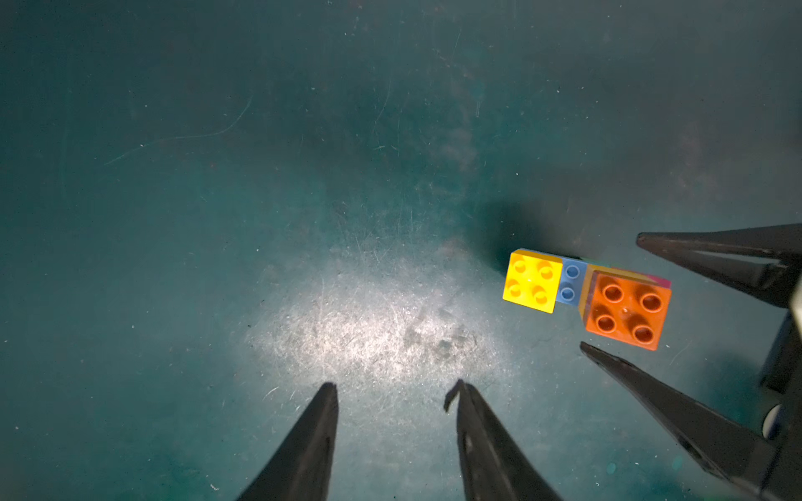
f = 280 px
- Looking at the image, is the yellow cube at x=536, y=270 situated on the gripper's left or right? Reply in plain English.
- It's right for the yellow cube at x=536, y=270.
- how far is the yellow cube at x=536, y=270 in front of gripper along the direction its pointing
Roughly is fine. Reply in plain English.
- 0.10 meters or so.
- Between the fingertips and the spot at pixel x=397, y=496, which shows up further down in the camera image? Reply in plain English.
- In the camera image, the spot at pixel x=397, y=496 appears further down.
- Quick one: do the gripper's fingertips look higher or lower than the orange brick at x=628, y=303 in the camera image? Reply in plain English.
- In the camera image, the gripper's fingertips appear lower than the orange brick at x=628, y=303.
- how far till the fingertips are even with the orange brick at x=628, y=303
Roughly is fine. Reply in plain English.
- Approximately 0.06 meters.
